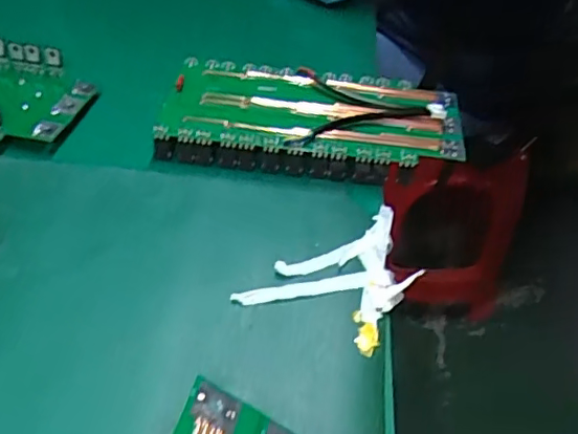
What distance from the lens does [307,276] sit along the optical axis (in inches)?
18.72

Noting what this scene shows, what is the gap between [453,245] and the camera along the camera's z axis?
4.934 ft

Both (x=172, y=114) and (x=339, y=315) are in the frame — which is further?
(x=172, y=114)

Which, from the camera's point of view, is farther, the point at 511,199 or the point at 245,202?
the point at 511,199

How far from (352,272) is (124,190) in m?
0.210

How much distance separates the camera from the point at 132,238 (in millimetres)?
488

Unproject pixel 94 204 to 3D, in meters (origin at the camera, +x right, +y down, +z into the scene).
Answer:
(-0.163, -0.010, 0.510)

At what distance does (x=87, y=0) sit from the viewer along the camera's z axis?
1.135 m

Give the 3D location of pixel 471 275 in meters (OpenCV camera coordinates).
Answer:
(0.374, 0.119, 1.248)

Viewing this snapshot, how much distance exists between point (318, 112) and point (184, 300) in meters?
0.236

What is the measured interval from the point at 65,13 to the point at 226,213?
82.2cm

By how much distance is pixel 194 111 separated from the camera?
572 mm

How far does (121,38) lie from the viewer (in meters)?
1.183

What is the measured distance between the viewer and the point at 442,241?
1493 millimetres

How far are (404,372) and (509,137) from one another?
1.634ft

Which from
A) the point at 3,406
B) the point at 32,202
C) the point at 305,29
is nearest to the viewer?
the point at 3,406

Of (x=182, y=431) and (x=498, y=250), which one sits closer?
(x=182, y=431)

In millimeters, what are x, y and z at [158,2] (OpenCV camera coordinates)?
(-237, -390, 1110)

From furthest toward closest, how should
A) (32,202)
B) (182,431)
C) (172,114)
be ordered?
(172,114), (32,202), (182,431)

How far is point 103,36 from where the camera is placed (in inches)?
46.01

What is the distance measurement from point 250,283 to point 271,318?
0.116ft

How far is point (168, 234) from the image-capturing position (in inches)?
19.63

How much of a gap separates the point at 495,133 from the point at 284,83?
0.555 meters
